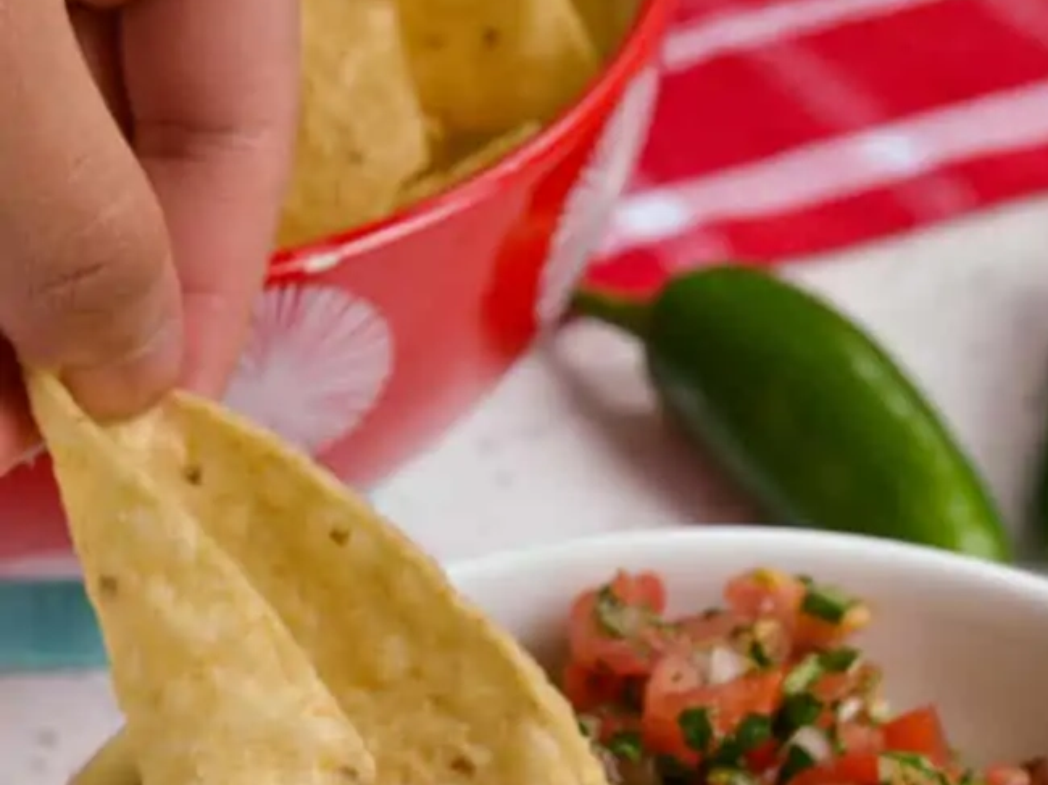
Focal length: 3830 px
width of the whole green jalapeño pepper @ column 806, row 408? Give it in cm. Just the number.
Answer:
2.6
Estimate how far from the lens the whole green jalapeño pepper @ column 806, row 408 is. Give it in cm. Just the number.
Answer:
48.7
